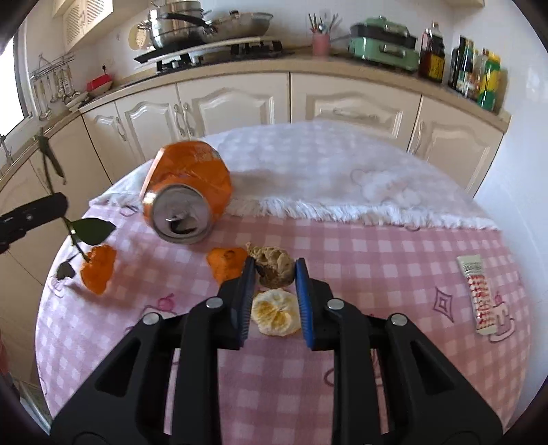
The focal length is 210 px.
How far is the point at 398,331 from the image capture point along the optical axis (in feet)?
0.190

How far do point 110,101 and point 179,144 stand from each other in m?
0.965

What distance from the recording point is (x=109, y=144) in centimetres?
88.9

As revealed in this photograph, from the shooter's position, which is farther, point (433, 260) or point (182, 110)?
point (182, 110)

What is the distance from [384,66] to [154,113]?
0.906 metres

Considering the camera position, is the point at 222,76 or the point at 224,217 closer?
the point at 224,217

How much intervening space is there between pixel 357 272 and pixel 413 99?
0.613m

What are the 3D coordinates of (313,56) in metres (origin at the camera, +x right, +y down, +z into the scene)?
(0.143, -0.584, 0.633)

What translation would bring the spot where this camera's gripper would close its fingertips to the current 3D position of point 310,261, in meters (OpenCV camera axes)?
(0.026, 0.002, 0.029)

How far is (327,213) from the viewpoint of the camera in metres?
0.187

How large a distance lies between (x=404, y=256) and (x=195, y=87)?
0.759 m

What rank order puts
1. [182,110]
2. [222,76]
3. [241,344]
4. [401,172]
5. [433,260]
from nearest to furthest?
[241,344] → [433,260] → [401,172] → [222,76] → [182,110]

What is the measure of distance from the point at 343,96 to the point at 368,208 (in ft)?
1.637

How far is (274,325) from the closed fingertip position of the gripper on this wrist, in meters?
0.036

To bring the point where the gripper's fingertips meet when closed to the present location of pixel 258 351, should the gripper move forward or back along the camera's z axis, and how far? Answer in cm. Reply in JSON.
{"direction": "back", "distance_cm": 1.8}

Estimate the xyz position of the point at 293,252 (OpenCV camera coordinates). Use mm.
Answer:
(14, 33, 164)

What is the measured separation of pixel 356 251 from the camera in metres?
0.161

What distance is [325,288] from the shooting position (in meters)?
0.092

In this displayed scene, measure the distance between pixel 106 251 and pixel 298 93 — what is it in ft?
2.034

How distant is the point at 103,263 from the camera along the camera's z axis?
0.131 meters

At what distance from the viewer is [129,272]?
0.149m

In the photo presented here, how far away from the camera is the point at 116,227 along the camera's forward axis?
0.185 meters

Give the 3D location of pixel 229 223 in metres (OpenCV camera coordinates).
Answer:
(-0.042, 0.011, 0.187)

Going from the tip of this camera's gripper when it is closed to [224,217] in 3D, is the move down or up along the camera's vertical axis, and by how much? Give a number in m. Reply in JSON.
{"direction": "up", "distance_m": 0.031}

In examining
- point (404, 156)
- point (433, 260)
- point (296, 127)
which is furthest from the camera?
point (296, 127)

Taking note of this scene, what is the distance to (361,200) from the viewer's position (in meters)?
0.199

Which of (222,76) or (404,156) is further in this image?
(222,76)
